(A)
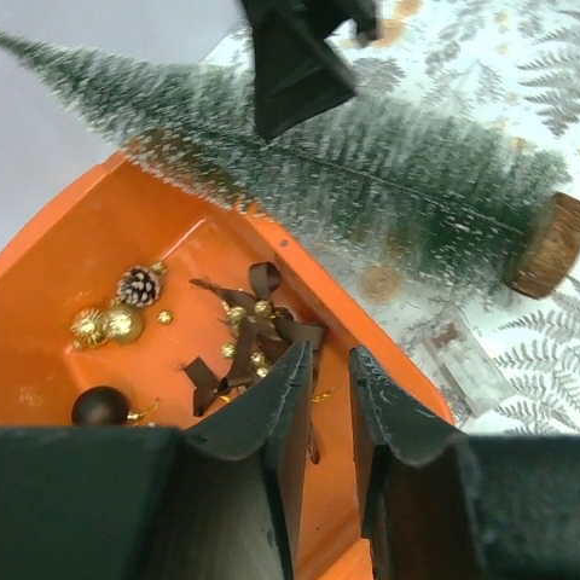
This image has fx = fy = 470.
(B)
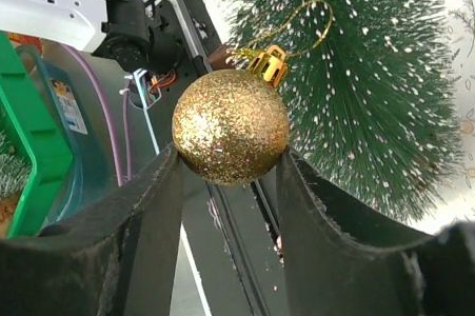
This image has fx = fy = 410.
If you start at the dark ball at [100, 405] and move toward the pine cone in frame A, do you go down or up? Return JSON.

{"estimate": "up"}

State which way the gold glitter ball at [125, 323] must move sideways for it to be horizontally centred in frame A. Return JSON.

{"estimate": "right"}

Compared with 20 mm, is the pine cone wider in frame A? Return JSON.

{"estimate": true}

